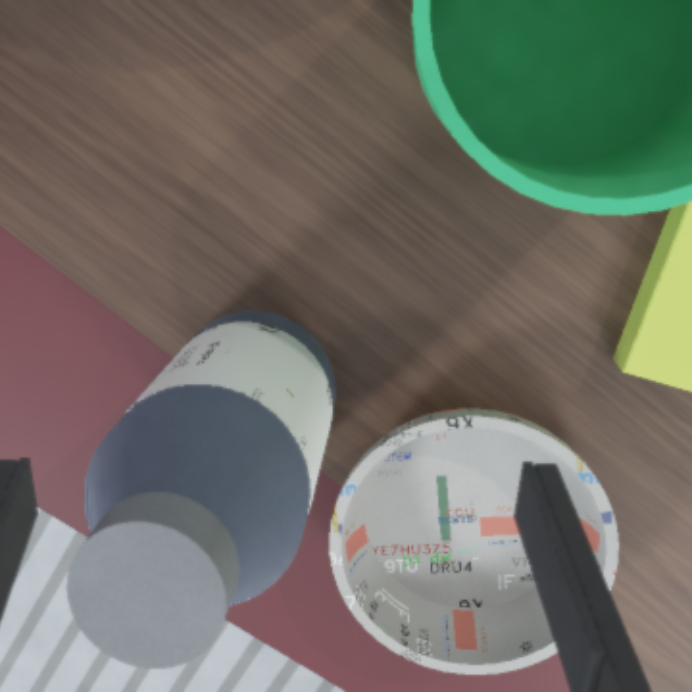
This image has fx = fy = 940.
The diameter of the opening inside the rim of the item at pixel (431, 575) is 0.074 m.
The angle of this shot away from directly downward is 16°.
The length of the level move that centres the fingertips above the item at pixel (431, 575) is 0.077 m.
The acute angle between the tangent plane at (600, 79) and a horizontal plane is 0°.
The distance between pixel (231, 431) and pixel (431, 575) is 0.126 m.
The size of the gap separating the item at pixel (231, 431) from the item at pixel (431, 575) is 0.010 m.
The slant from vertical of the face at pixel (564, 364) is 90°.
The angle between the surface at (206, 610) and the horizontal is 0°.
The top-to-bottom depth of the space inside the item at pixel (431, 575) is 0.021 m.
